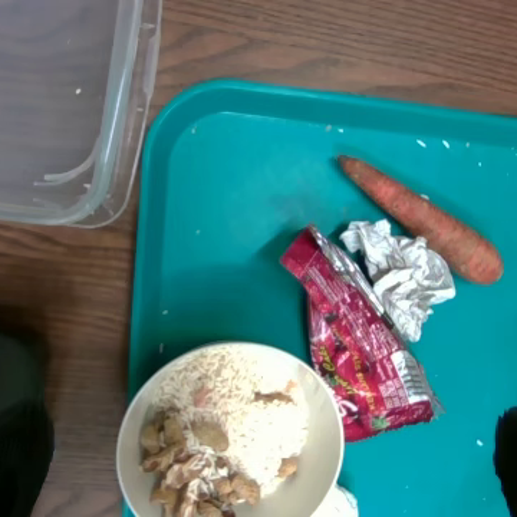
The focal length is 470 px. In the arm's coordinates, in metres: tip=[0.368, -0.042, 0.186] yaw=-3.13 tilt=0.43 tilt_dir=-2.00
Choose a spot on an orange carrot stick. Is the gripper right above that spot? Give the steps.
Orange carrot stick: at (464, 249)
Where the gripper would land: (213, 294)
Error right in the picture ≈ 0.147 m
Error up in the picture ≈ 0.028 m
Picture right, in the arm's axes = (cos(yaw), sin(yaw)) = (cos(-3.13), sin(-3.13)) = (-1.000, -0.012)
Picture up, in the arm's axes = (-sin(yaw), cos(yaw)) = (0.012, -1.000)
Move = error right * picture right + error up * picture up = 0.147 * (-1.000, -0.012) + 0.028 * (0.012, -1.000) = (-0.147, -0.030) m
New position = tip + move = (0.368, -0.042) + (-0.147, -0.030) = (0.221, -0.072) m
Length of the move = sqrt((-0.147)^2 + (-0.030)^2) = 0.150 m
Lined up (within 0.02 m)? 0.150 >= 0.02, so no
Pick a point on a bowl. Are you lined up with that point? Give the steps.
Bowl: at (300, 493)
Where the gripper would land: (213, 294)
Error right in the picture ≈ 0.047 m
Error up in the picture ≈ -0.111 m
Picture right, in the arm's axes = (cos(yaw), sin(yaw)) = (cos(-3.13), sin(-3.13)) = (-1.000, -0.012)
Picture up, in the arm's axes = (-sin(yaw), cos(yaw)) = (0.012, -1.000)
Move = error right * picture right + error up * picture up = 0.047 * (-1.000, -0.012) + (-0.111) * (0.012, -1.000) = (-0.048, 0.110) m
New position = tip + move = (0.368, -0.042) + (-0.048, 0.110) = (0.320, 0.068) m
Length of the move = sqrt((-0.048)^2 + 0.110^2) = 0.120 m
Lined up (within 0.02 m)? 0.120 >= 0.02, so no
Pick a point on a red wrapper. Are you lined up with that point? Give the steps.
Red wrapper: at (365, 364)
Where the gripper would land: (213, 294)
Error right in the picture ≈ 0.085 m
Error up in the picture ≈ -0.037 m
Picture right, in the arm's axes = (cos(yaw), sin(yaw)) = (cos(-3.13), sin(-3.13)) = (-1.000, -0.012)
Picture up, in the arm's axes = (-sin(yaw), cos(yaw)) = (0.012, -1.000)
Move = error right * picture right + error up * picture up = 0.085 * (-1.000, -0.012) + (-0.037) * (0.012, -1.000) = (-0.085, 0.036) m
New position = tip + move = (0.368, -0.042) + (-0.085, 0.036) = (0.283, -0.006) m
Length of the move = sqrt((-0.085)^2 + 0.036^2) = 0.092 m
Lined up (within 0.02 m)? 0.092 >= 0.02, so no
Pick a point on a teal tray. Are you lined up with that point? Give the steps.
Teal tray: at (243, 180)
Where the gripper would land: (213, 294)
Error right in the picture ≈ 0.018 m
Error up in the picture ≈ 0.068 m
Picture right, in the arm's axes = (cos(yaw), sin(yaw)) = (cos(-3.13), sin(-3.13)) = (-1.000, -0.012)
Picture up, in the arm's axes = (-sin(yaw), cos(yaw)) = (0.012, -1.000)
Move = error right * picture right + error up * picture up = 0.018 * (-1.000, -0.012) + 0.068 * (0.012, -1.000) = (-0.017, -0.068) m
New position = tip + move = (0.368, -0.042) + (-0.017, -0.068) = (0.351, -0.110) m
Length of the move = sqrt((-0.017)^2 + (-0.068)^2) = 0.070 m
Lined up (within 0.02 m)? 0.070 >= 0.02, so no
